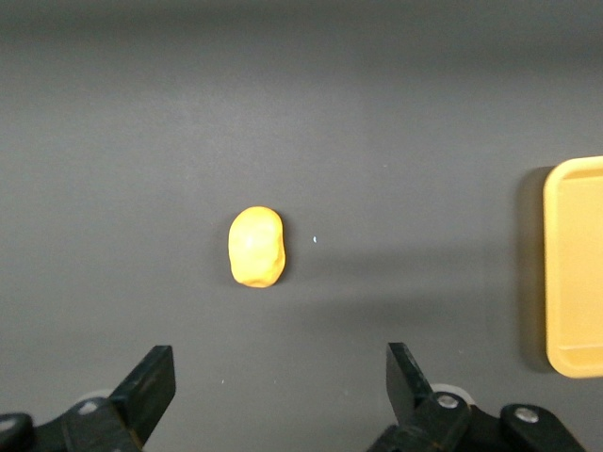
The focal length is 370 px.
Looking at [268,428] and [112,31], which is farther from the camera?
[268,428]

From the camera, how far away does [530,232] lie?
0.447m

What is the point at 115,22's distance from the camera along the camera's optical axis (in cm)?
42.0

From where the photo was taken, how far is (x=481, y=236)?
448 millimetres

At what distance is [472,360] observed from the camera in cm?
46.6

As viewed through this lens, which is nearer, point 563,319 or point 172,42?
point 172,42

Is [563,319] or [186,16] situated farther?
[563,319]

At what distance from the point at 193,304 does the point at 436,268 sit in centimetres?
30.7

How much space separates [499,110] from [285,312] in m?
0.356

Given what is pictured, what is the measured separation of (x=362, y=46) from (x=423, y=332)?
35.7 centimetres

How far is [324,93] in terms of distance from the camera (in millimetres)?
429

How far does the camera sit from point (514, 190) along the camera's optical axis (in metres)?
0.441

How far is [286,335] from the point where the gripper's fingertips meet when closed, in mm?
307

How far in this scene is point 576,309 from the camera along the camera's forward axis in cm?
45.6

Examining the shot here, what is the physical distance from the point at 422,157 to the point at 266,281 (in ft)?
0.775

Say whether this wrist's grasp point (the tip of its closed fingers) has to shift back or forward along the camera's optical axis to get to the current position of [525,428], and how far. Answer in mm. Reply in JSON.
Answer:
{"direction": "back", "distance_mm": 73}

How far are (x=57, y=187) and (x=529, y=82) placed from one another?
58.0 centimetres

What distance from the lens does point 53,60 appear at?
0.424 meters

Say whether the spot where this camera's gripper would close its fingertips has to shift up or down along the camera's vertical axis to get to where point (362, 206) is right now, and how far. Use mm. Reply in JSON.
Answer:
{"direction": "up", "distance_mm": 91}

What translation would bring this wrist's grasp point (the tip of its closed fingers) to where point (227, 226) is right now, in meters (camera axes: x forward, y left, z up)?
(0.283, 0.084, 0.067)

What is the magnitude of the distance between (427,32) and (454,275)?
292 mm

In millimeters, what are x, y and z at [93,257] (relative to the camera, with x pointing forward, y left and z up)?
(451, 262, -34)

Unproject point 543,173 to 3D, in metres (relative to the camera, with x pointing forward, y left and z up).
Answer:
(0.439, -0.290, 0.068)

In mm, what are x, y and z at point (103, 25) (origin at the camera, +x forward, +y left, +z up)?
(420, 234, 237)

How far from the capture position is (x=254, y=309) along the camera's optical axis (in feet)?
1.506
